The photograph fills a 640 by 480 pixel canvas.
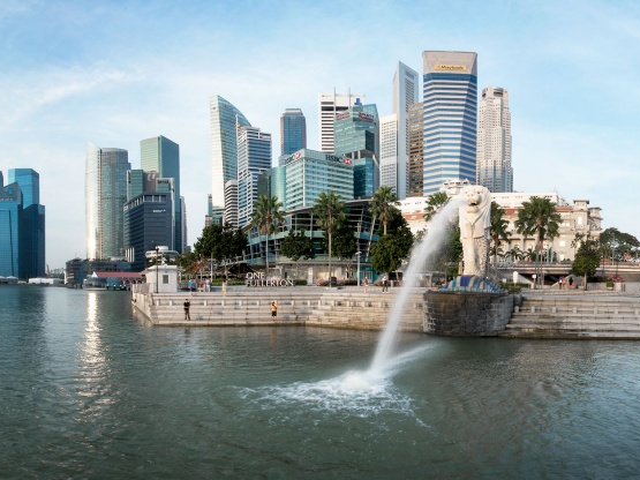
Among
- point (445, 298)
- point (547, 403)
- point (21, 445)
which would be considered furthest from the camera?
point (445, 298)

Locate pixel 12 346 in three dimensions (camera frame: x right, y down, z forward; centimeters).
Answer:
(-2220, 773, 3678)

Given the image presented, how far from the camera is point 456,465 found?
14.0 m

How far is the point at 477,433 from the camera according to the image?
16.5 metres

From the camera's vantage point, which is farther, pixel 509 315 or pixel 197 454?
pixel 509 315

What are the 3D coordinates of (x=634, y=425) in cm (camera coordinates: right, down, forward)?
(1138, 670, 1729)

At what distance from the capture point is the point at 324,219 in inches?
3058

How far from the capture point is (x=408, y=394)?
21.2m

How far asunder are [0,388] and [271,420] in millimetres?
14252

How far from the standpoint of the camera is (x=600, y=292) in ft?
195

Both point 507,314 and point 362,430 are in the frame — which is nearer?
point 362,430

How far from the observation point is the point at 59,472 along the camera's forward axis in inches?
553

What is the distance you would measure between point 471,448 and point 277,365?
45.3 ft

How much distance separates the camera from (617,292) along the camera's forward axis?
2329 inches

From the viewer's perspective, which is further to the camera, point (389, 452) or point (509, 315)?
point (509, 315)

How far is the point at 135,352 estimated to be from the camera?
32.5 metres

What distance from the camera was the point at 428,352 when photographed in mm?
30498

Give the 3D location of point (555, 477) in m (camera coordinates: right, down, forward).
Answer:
(6.50, 6.55, 13.31)

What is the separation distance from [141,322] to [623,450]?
46.2m

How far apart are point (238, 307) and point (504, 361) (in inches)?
1004

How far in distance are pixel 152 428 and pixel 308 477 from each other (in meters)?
6.73

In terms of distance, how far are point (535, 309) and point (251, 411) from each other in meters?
28.0

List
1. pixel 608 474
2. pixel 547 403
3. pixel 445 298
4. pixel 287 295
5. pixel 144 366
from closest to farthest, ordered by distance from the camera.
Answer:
pixel 608 474 → pixel 547 403 → pixel 144 366 → pixel 445 298 → pixel 287 295
